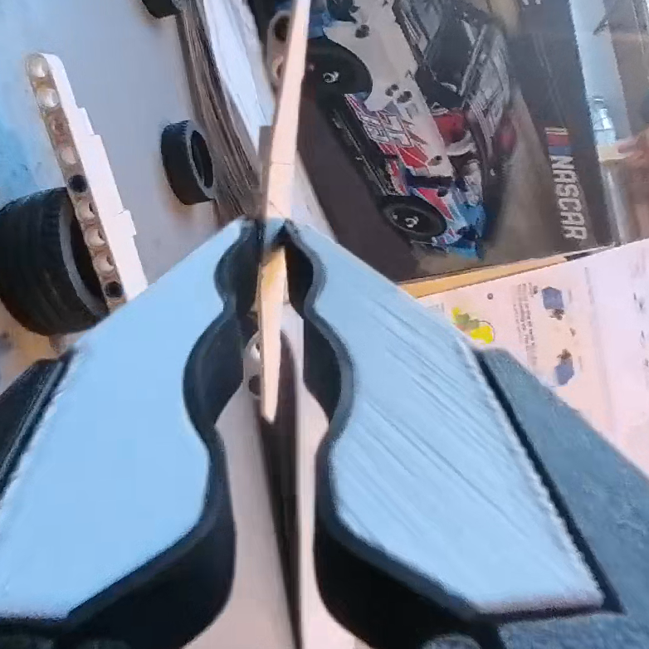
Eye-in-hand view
When the spot at (336, 168) and the spot at (506, 545) are compared by distance to the camera, the closer is the spot at (506, 545).
In this photo, of the spot at (152, 158) and the spot at (586, 509), the one closer to the camera is the spot at (586, 509).
The spot at (34, 490) and the spot at (336, 168) are 22 inches apart.
Seen from the camera, the spot at (77, 416) lies at a depth of 3 inches.
The camera is separated from the spot at (34, 490) by 3 inches.
